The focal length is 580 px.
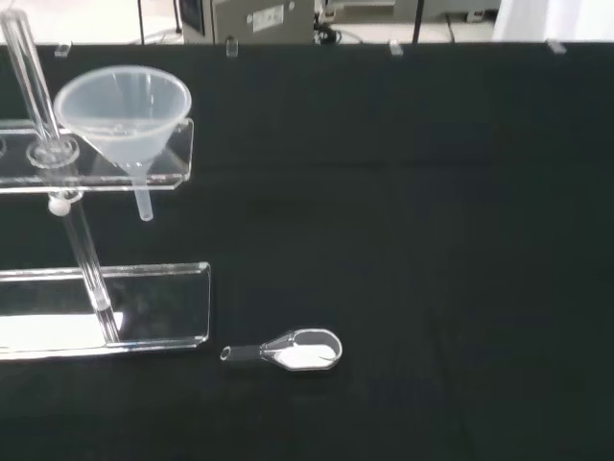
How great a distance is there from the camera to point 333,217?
666mm

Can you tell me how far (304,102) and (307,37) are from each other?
1396 mm

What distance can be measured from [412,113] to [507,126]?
0.132 m

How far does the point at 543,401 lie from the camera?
0.508m

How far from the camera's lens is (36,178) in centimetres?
40.8

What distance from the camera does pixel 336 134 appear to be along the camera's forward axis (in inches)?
31.10

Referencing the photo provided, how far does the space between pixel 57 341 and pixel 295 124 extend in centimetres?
42.4

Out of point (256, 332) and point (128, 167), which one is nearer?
point (128, 167)

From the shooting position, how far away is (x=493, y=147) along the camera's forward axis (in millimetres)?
787

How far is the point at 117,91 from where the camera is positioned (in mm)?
434

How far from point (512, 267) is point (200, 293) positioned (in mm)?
327

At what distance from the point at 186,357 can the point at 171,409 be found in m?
0.051

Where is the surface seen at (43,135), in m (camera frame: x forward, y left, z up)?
(0.415, 0.187, 0.067)

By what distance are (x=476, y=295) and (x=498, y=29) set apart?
1.070 m

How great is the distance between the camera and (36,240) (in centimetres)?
61.5

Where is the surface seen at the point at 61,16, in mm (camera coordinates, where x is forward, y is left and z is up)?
(2395, 1003, 870)

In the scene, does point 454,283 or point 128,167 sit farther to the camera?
point 454,283

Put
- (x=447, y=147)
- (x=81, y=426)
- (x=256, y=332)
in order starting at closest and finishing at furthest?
(x=81, y=426) < (x=256, y=332) < (x=447, y=147)

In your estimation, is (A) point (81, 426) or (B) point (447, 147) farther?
(B) point (447, 147)

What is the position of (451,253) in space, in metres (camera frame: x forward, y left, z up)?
(0.635, -0.153, -0.023)

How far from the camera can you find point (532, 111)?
33.78 inches

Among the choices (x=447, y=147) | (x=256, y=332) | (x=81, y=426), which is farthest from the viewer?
(x=447, y=147)

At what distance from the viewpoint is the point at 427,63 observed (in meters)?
0.949
